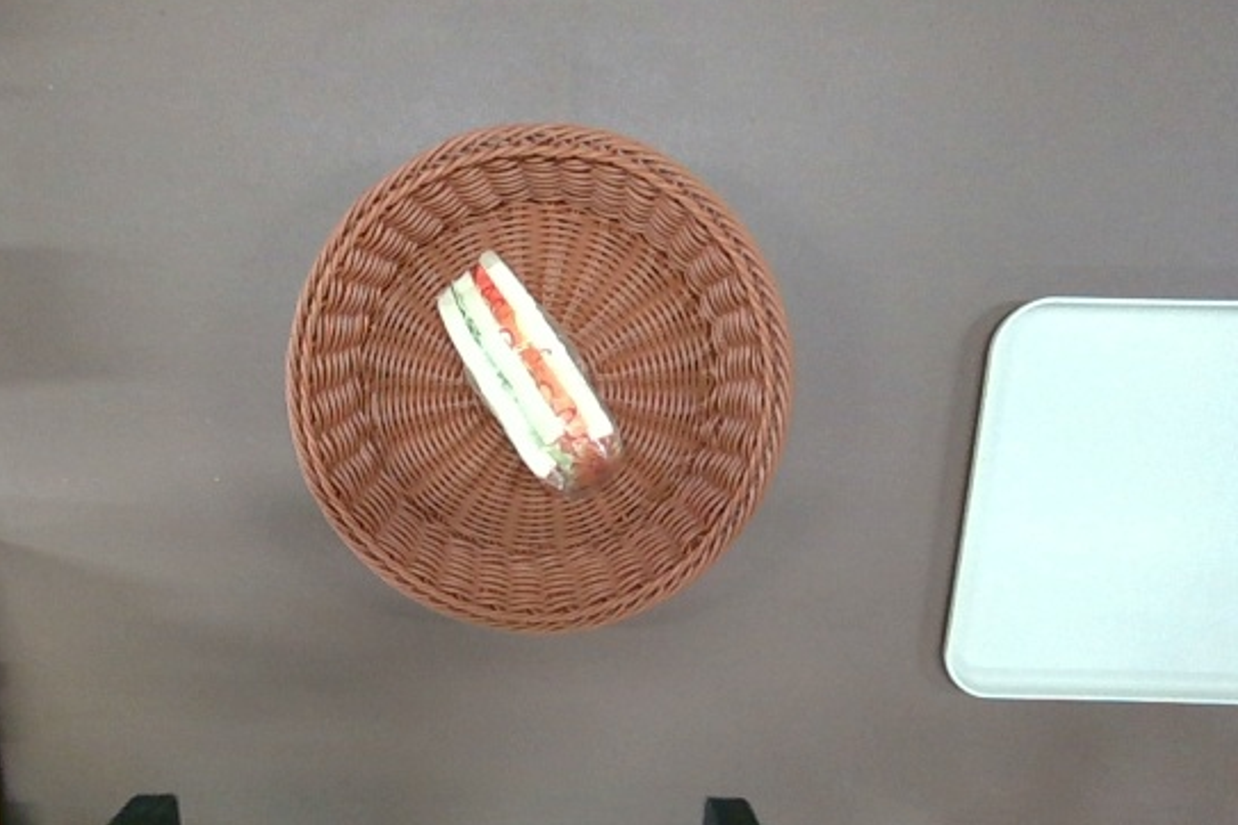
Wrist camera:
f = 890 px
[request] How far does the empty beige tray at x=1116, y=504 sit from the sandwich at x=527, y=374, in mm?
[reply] ~403 millimetres.
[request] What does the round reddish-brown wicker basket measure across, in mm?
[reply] ~291 millimetres.
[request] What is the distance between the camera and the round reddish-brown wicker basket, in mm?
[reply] ~567 millimetres.
